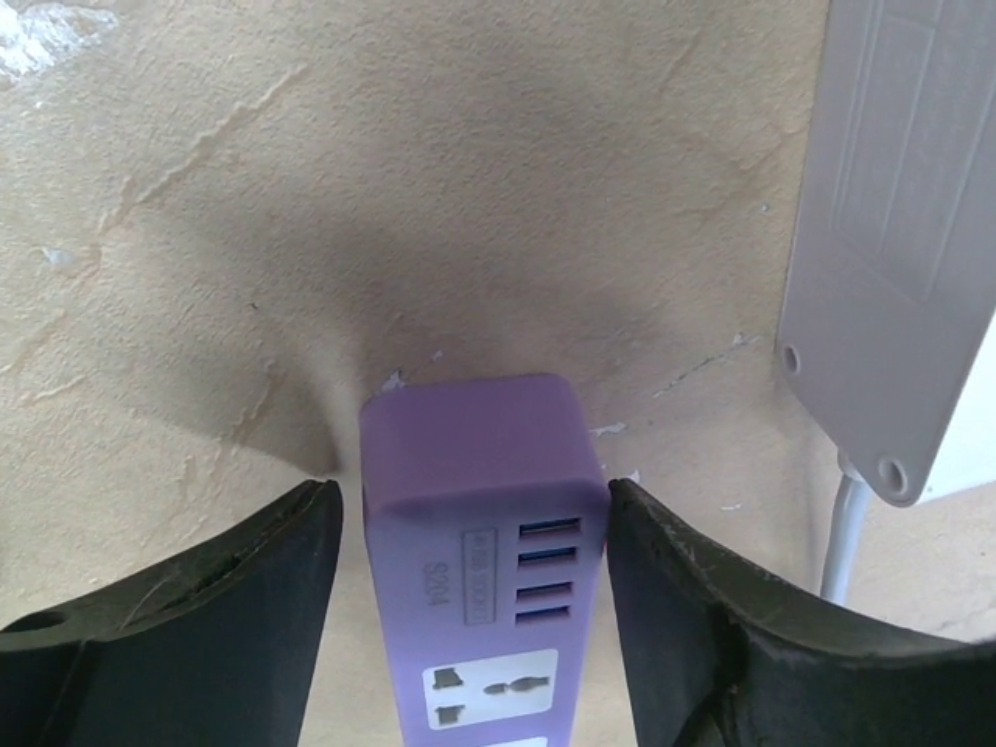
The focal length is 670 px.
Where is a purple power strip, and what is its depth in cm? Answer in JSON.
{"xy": [484, 486], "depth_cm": 12.0}
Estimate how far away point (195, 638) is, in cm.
7.8
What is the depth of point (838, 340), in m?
0.129
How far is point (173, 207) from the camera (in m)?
0.111
